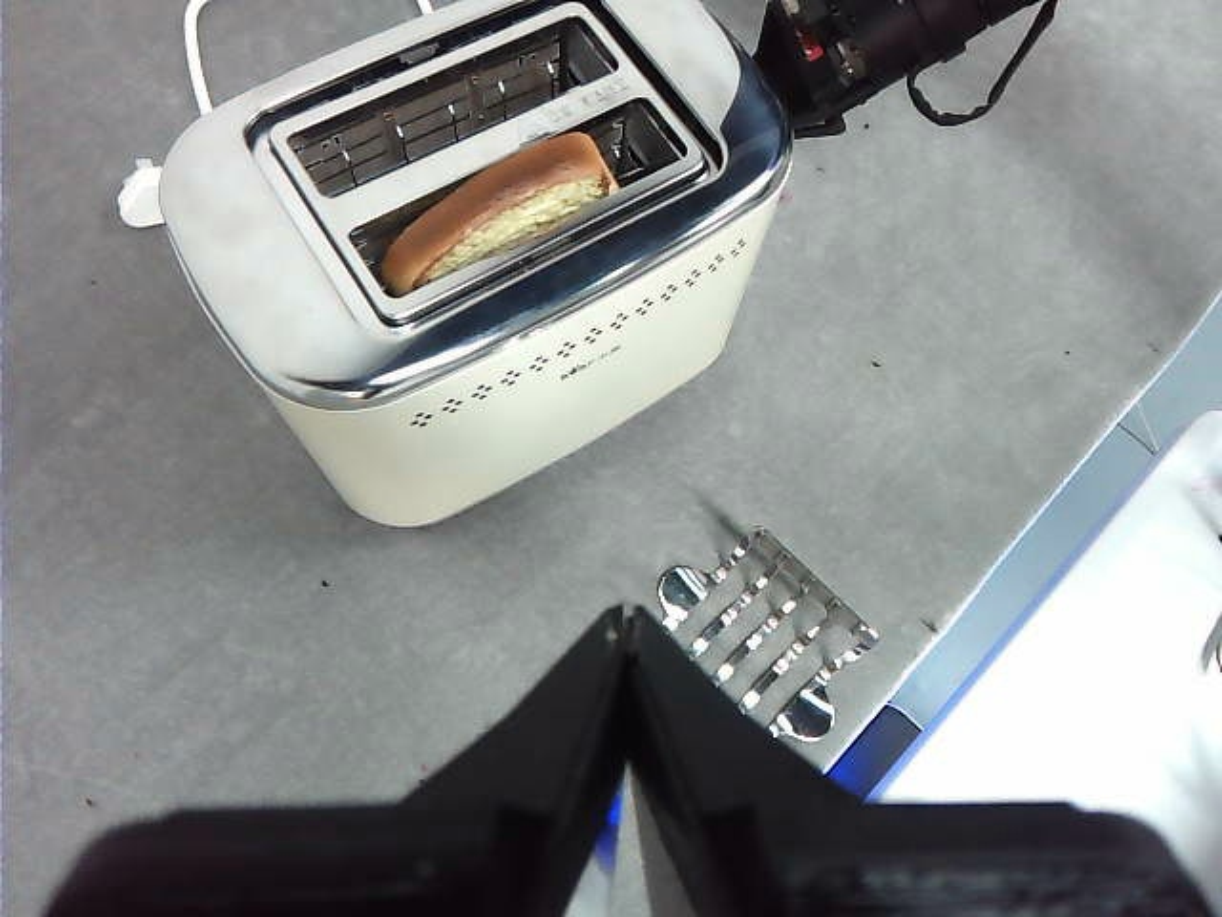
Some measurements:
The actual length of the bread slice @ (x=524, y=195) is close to 9.5 cm.
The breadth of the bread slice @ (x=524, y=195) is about 3.2 cm.
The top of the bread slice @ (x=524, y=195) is 19.6 cm above the tabletop.
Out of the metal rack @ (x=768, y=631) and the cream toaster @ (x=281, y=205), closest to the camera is the cream toaster.
